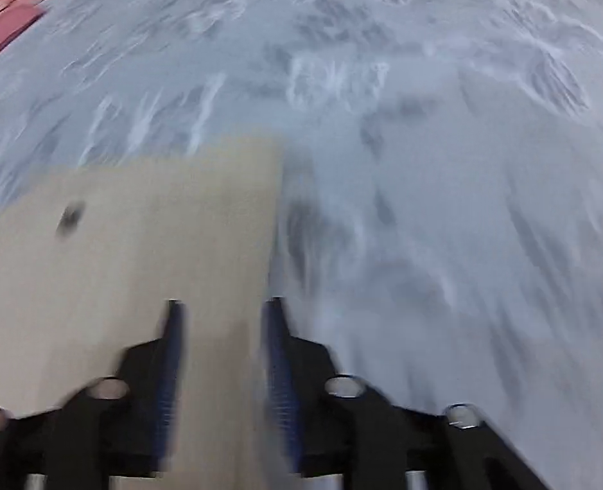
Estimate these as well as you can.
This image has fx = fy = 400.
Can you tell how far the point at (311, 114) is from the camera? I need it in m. 0.263
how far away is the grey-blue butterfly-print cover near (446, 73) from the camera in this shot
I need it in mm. 255
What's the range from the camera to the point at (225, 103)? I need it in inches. 11.4
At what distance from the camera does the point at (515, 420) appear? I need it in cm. 15.0
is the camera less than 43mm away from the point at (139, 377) No.
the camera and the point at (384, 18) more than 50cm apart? No.
